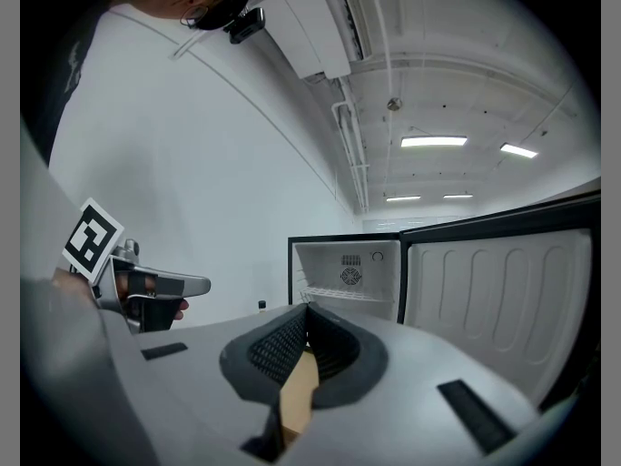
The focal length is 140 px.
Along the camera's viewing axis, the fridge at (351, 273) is 0.59 meters out.
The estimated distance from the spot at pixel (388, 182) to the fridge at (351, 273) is 4.54 meters.
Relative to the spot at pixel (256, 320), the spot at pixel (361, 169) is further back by 2.37 meters.
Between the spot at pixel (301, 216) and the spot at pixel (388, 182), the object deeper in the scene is the spot at pixel (388, 182).
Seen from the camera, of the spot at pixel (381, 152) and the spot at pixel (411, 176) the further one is the spot at pixel (411, 176).
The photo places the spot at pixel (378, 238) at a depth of 0.38 meters.
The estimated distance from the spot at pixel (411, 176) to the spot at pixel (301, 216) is 4.08 meters.
